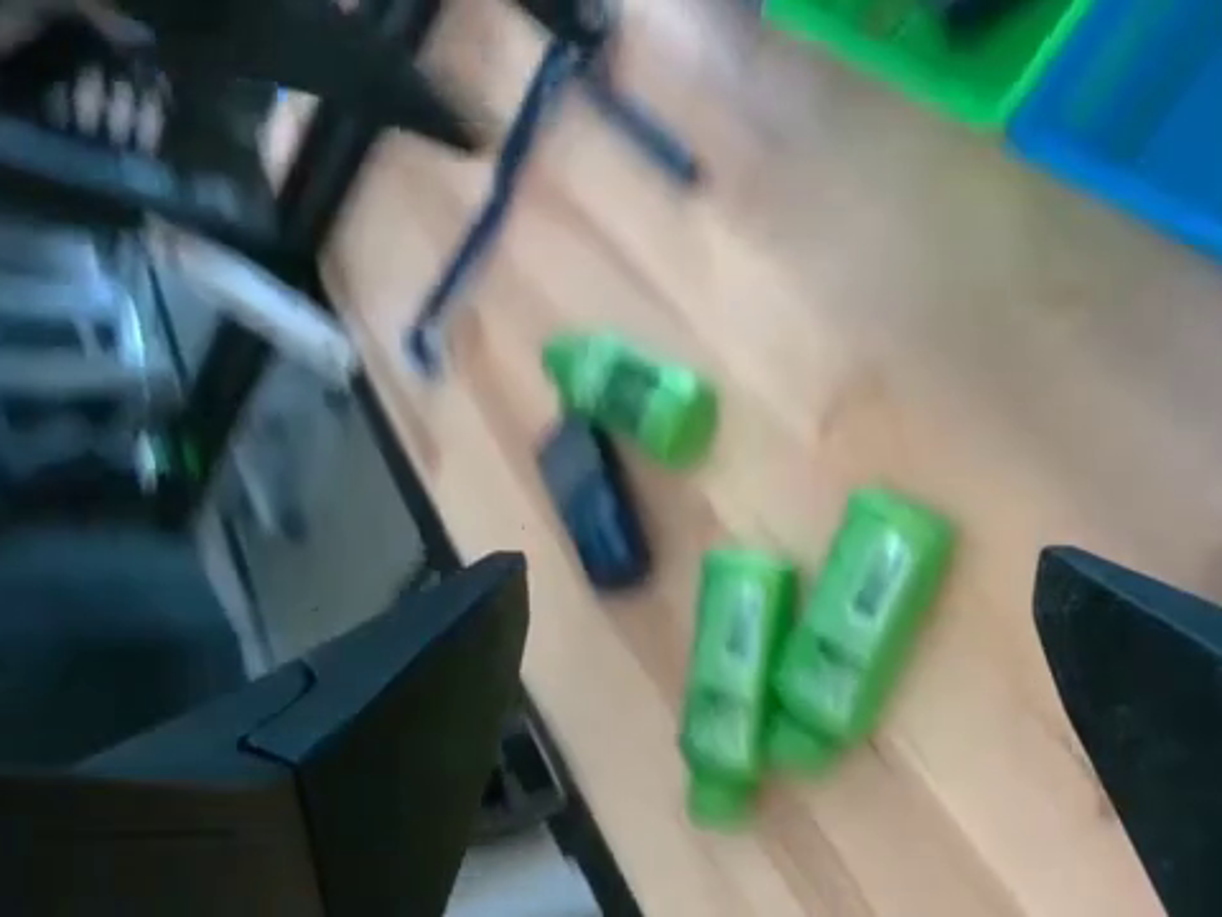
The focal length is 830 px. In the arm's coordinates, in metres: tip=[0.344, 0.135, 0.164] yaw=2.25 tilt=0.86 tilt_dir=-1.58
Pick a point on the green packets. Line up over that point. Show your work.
Green packets: pixel (818, 625)
Where the gripper would land: (1166, 586)
Gap right in the image ≈ -0.098 m
Gap up in the image ≈ -0.013 m
Image right, in the arm's axes = (cos(yaw), sin(yaw)) = (cos(2.25), sin(2.25)) = (-0.628, 0.778)
Image up, in the arm's axes = (-sin(yaw), cos(yaw)) = (-0.778, -0.628)
Move = gap right · image right + gap up · image up = -0.098 · (-0.628, 0.778) + (-0.013) · (-0.778, -0.628) = (0.072, -0.068) m
Goal = tip + move = (0.344, 0.135) + (0.072, -0.068) = (0.416, 0.067) m
Length of the move = √(0.072² + (-0.068)²) = 0.099 m
Lined up to begin with (within 0.02 m)? 0.099 ≥ 0.02, so no
